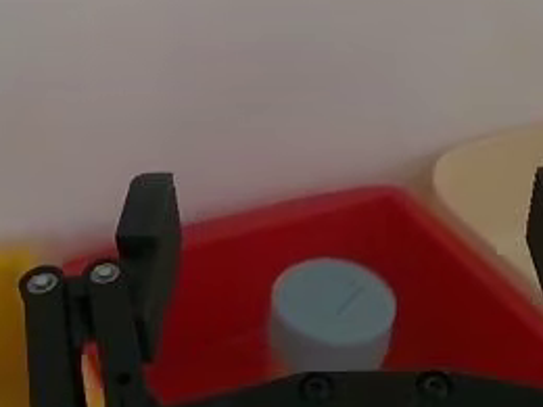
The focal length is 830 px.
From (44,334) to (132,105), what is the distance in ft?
0.717

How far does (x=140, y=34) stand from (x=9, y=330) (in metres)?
0.152

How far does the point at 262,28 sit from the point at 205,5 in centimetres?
3.1

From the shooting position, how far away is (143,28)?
0.340 m

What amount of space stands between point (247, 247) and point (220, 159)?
4.9 cm

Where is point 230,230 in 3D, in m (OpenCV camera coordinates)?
(-0.020, 0.013, 0.414)

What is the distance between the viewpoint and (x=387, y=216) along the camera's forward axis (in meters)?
0.463

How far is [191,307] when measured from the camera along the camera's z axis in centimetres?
42.3

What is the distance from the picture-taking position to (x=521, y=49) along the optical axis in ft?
1.514

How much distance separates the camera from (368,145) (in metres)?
0.440

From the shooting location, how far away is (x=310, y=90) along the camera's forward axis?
1.310ft

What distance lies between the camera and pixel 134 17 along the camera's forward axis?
335 mm

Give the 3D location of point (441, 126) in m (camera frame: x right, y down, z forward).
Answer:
(0.097, -0.044, 0.459)

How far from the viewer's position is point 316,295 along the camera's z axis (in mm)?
355

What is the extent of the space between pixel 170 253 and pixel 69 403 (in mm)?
40

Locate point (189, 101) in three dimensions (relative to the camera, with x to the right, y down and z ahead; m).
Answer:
(-0.037, -0.047, 0.372)

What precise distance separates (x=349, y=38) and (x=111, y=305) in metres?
0.263

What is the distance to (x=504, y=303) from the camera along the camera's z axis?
1.280ft
